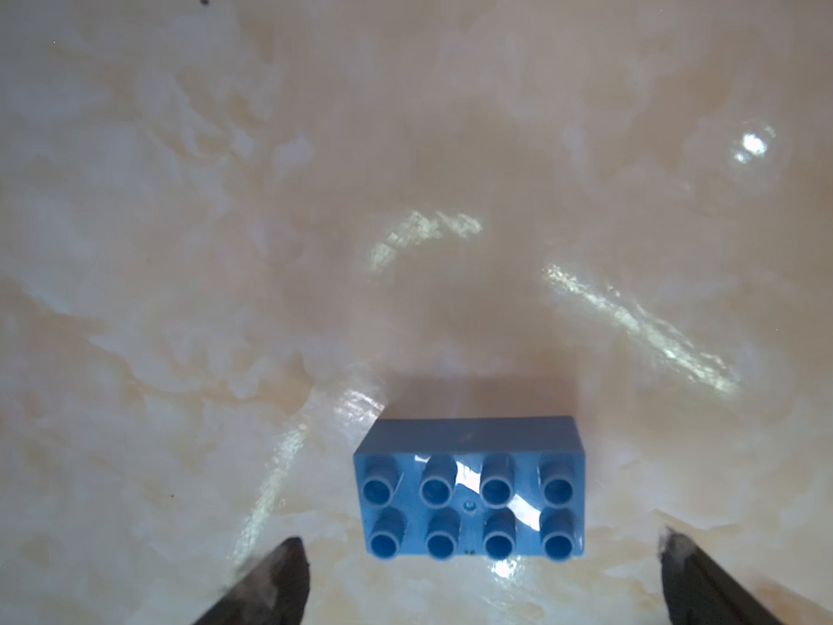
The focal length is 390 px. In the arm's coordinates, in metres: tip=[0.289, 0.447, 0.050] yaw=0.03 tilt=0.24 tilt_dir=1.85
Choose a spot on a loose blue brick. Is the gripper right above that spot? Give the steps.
Loose blue brick: pixel (468, 487)
Where the gripper would land: (479, 544)
Gap right in the picture ≈ -0.003 m
Gap up in the picture ≈ 0.014 m
Picture right, in the arm's axes = (cos(yaw), sin(yaw)) = (cos(0.03), sin(0.03)) = (1.000, 0.030)
Picture up, in the arm's axes = (-sin(yaw), cos(yaw)) = (-0.030, 1.000)
Move = gap right · picture right + gap up · picture up = -0.003 · (1.000, 0.030) + 0.014 · (-0.030, 1.000) = (-0.003, 0.014) m
Goal = tip + move = (0.289, 0.447) + (-0.003, 0.014) = (0.286, 0.461) m
Length of the move = √((-0.003)² + 0.014²) = 0.014 m
Lined up (within 0.02 m)? 0.014 < 0.02, so yes
